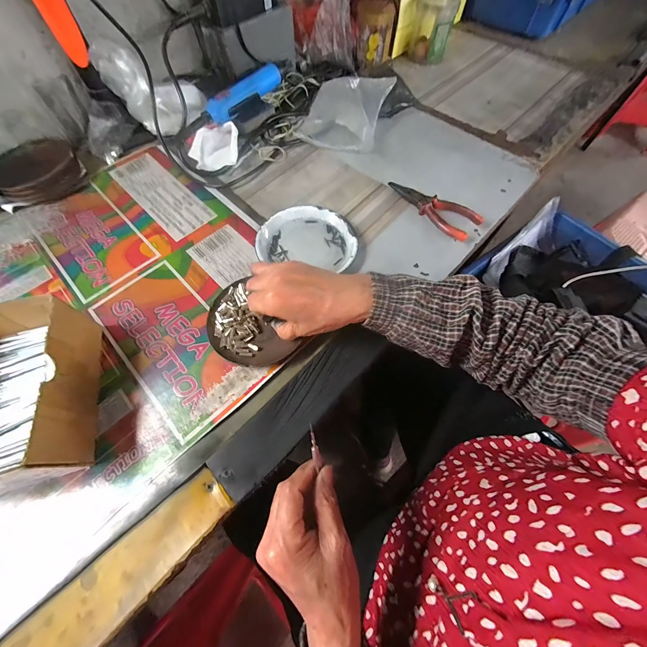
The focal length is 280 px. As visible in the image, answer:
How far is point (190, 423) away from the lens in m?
0.284

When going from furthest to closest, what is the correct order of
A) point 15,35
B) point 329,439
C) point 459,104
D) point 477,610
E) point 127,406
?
point 329,439 > point 459,104 > point 15,35 > point 127,406 > point 477,610

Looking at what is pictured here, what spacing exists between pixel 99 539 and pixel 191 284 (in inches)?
10.50

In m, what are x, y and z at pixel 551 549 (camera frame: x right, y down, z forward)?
(0.157, 0.155, 0.192)

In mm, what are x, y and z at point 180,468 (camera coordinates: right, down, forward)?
(-135, 137, 264)

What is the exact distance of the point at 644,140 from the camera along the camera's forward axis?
1713mm

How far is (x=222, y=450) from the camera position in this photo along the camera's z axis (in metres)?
0.263

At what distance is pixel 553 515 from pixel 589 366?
0.118 metres

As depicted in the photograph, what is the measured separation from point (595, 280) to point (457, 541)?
528mm

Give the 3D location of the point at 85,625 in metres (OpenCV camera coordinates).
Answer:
(-0.183, 0.232, 0.215)

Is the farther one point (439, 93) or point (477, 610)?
point (439, 93)

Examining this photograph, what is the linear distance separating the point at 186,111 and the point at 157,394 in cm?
44.2

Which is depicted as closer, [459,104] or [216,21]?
[216,21]

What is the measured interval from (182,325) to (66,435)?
0.473 feet

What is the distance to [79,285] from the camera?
14.27 inches

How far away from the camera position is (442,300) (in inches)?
10.73

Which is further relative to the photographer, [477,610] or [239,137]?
[239,137]

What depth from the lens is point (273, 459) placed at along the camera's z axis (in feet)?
0.868

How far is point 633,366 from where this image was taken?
0.687 feet

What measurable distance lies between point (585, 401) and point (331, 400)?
0.214m

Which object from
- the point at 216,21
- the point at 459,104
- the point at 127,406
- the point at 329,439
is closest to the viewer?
the point at 127,406

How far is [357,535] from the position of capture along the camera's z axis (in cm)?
78.5

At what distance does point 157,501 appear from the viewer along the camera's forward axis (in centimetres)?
25.1
